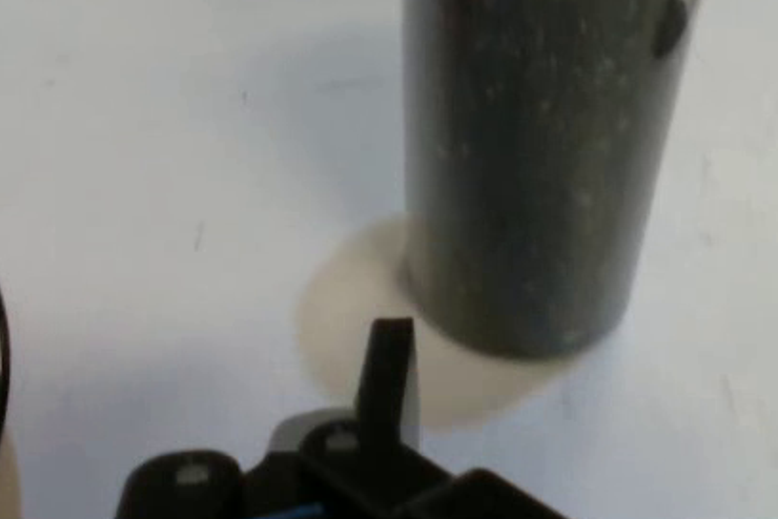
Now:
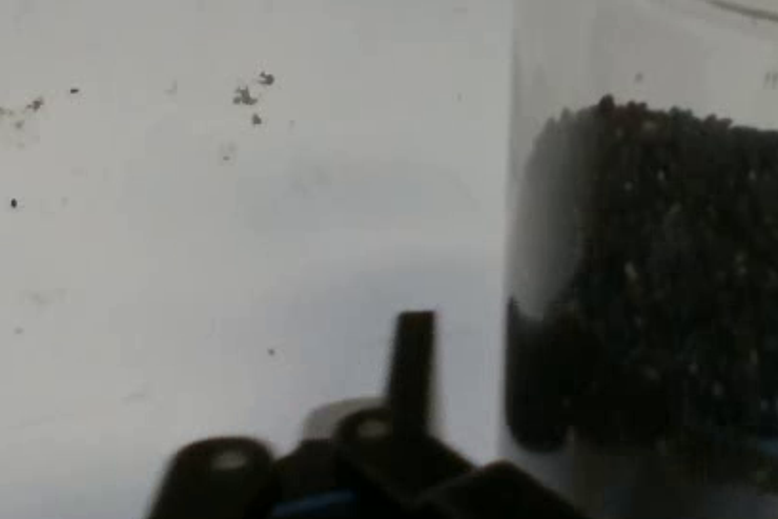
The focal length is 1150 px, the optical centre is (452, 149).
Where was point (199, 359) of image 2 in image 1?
[188, 99]
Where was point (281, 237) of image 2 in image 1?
[244, 11]
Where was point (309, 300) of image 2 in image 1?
[269, 56]
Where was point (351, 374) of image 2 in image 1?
[303, 107]
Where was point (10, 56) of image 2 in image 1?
out of view
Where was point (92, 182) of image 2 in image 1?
out of view
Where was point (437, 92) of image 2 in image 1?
out of view
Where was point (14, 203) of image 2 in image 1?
out of view
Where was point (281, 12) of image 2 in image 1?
out of view
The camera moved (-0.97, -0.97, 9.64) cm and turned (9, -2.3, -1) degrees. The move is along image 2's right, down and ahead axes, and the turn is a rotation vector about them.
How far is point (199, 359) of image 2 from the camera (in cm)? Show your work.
Same point in image 1: (188, 99)
Lens distortion: small
With the camera's turn undone = (188, 99) rotated by (-9, 2.3, 1) degrees = (234, 276)
Parallax in y = 276 − 359 = -83 px
Pixels from centre = 276 − 149 = 127 px
Depth = (focal length × move down − pixels from centre × move ahead) / parallax = (1150 × (-0.97) − 127 × 9.64) / (-83) = (-1115.5 − 1224.28) / (-83) = -2339.78 / (-83) = 28.2 cm
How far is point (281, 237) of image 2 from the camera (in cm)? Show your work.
Same point in image 1: (244, 11)
Lens distortion: small
With the camera's turn undone = (244, 11) rotated by (-9, 2.3, 1) degrees = (293, 189)
Parallax in y = 189 − 237 = -48 px
Pixels from centre = 189 − 149 = 40 px
Depth = (focal length × move down − pixels from centre × move ahead) / parallax = (1150 × (-0.97) − 40 × 9.64) / (-48) = (-1115.5 − 385.6) / (-48) = -1501.1 / (-48) = 31.3 cm
